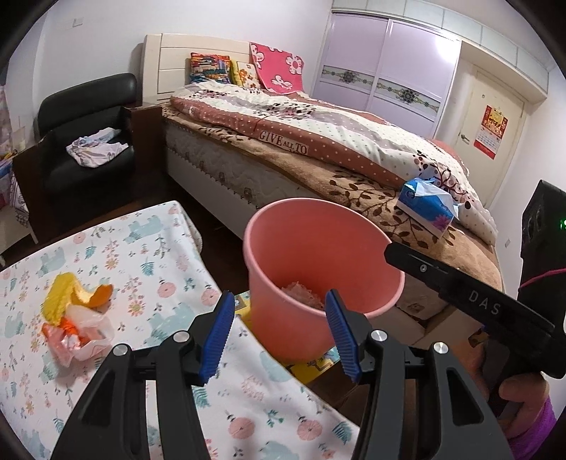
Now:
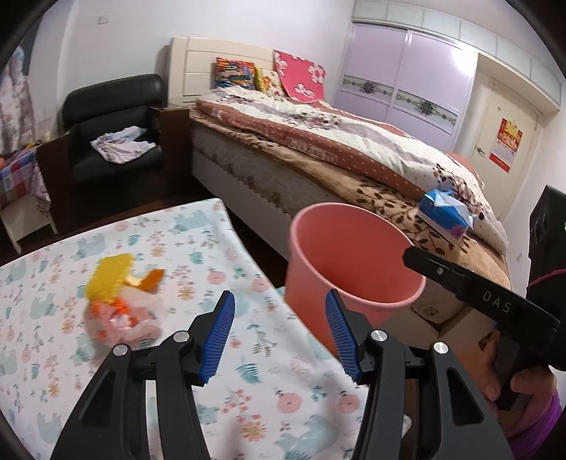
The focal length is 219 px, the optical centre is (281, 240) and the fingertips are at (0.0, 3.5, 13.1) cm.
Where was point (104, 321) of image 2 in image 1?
[53, 343]
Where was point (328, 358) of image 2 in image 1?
[285, 380]
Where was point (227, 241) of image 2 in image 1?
[180, 249]
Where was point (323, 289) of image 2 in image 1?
[277, 301]
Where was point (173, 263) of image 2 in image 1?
[126, 276]
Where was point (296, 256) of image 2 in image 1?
[249, 262]
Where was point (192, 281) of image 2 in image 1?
[143, 294]
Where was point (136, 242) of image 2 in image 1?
[92, 254]
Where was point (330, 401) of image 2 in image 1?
[288, 427]
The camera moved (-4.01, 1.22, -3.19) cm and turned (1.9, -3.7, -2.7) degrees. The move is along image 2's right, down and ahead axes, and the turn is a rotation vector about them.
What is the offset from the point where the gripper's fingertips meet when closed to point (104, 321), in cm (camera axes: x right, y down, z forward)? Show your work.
In image 1: (53, 343)
Lens distortion: too large to triangulate
Estimated depth ≈ 13.7 cm
Right of the camera ≈ -15.9 cm
Down from the camera ≈ 7.2 cm
From the fingertips = (right, down, depth) − fingertips = (-15.9, 7.2, 13.7) − (0.0, 3.5, 13.1) = (-15.9, 3.7, 0.6) cm
Would closing now pinch that exact spot? no
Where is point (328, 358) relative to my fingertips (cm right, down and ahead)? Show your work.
In image 1: (285, 380)
Lens distortion: too large to triangulate
Estimated depth ≈ 19.6 cm
Right of the camera ≈ 4.8 cm
Down from the camera ≈ 12.0 cm
From the fingertips = (right, down, depth) − fingertips = (4.8, 12.0, 19.6) − (0.0, 3.5, 13.1) = (4.8, 8.5, 6.5) cm
Would closing now pinch that exact spot? no
